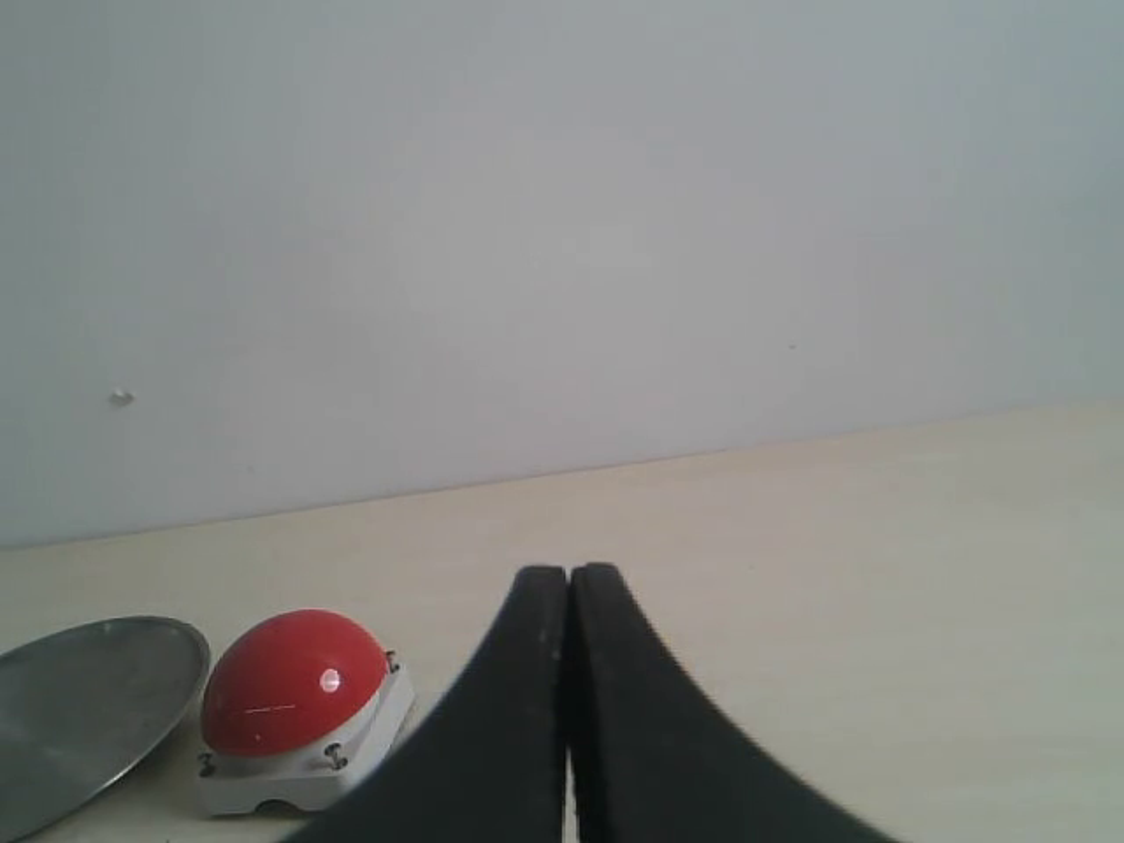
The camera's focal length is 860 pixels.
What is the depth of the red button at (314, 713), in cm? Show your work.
Actual size ~ 9.8 cm
Edge pixels: (201, 713), (408, 713)
Size in the image = 408 - 201 = 207 px
Depth = focal length * actual size / size in the image = 860 * 9.8 / 207 = 40.7 cm
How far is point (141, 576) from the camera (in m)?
0.68
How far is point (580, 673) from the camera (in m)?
0.10
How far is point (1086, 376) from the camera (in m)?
0.64
